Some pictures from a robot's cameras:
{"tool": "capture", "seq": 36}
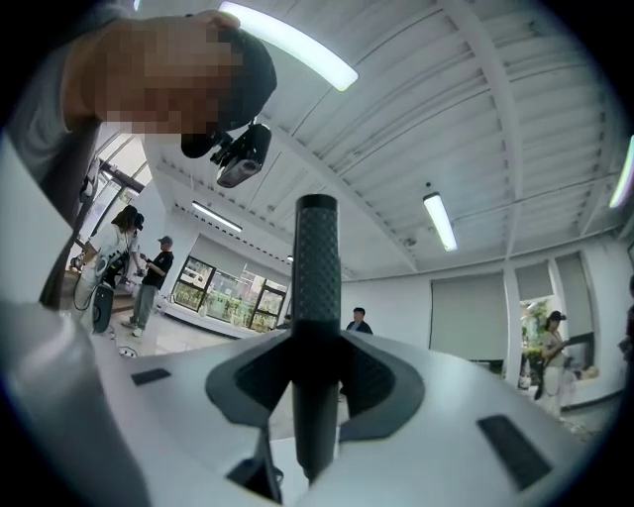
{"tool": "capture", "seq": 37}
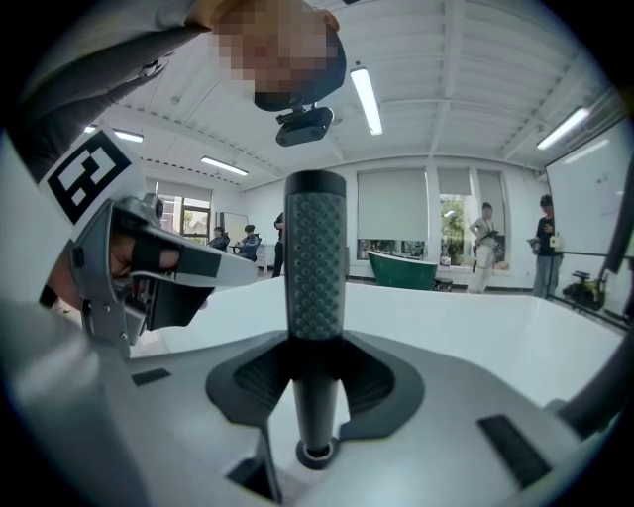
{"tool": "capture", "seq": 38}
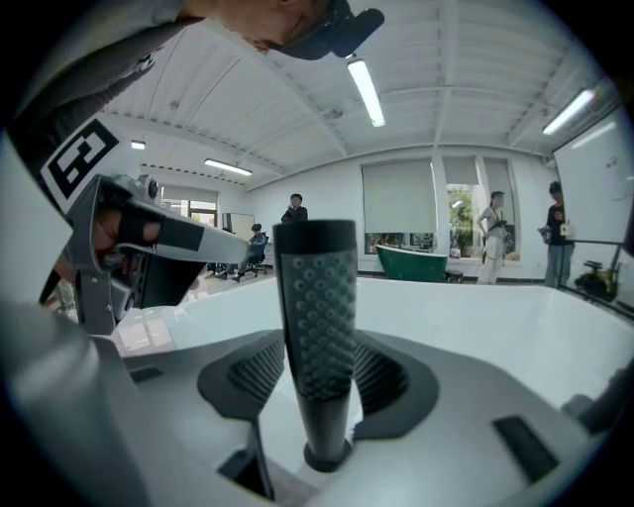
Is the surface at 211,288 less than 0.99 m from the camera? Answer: no
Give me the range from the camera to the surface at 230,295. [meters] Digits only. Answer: 0.48
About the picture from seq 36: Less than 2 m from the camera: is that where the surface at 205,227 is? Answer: no
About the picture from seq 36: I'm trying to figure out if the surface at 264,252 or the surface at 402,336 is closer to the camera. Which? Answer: surface at 402,336
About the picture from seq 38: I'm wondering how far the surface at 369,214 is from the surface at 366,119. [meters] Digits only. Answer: 1.81
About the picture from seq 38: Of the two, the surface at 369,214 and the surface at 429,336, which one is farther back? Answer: surface at 369,214
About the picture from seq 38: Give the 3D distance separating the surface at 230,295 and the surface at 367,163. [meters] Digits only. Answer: 3.49
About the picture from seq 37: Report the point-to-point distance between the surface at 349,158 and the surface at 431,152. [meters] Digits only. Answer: 1.65
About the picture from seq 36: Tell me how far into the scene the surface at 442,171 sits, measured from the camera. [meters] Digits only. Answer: 1.18
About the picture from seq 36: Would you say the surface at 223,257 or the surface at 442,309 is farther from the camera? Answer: surface at 223,257
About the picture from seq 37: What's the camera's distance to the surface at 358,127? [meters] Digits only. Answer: 2.01
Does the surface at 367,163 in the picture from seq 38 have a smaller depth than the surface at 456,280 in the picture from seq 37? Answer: no
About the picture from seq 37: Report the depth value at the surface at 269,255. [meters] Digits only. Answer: 3.73
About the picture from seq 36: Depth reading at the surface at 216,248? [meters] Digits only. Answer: 4.08
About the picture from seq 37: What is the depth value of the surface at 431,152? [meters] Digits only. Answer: 2.06
